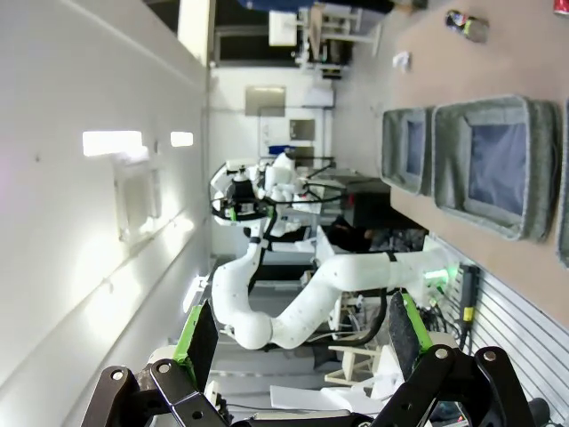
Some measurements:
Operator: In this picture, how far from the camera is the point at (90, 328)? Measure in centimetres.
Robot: 211.3 centimetres
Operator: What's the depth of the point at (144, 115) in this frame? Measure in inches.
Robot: 129.3 inches
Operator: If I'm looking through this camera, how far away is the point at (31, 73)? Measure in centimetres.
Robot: 141.2 centimetres
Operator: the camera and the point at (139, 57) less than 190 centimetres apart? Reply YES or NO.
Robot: NO
